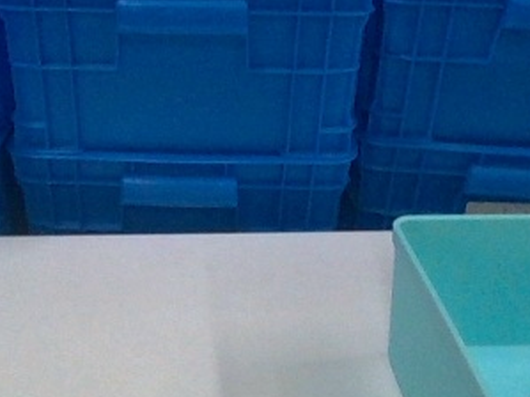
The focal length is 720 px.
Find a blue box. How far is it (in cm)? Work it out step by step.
Pixel: (229, 59)
Edge pixels: (7, 26), (361, 31)
Size in pixels = √((361 - 7)² + (31 - 26)²) = 354 px
Real size ≈ 28.5 cm
Depth = focal length · real size / size in pixels = 720 · 28.5 / 354 = 58.0 cm
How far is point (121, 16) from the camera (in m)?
0.551
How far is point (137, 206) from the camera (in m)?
0.651
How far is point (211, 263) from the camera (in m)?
0.575
